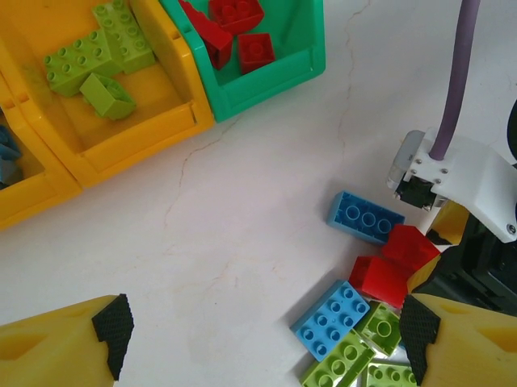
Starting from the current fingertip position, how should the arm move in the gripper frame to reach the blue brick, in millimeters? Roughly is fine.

66 millimetres right / 139 millimetres down / 126 millimetres forward

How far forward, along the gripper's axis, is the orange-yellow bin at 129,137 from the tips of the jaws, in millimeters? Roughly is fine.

175 millimetres

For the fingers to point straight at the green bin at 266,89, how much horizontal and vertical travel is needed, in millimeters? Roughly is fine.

4 millimetres right / 33 millimetres up

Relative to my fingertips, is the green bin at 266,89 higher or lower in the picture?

higher

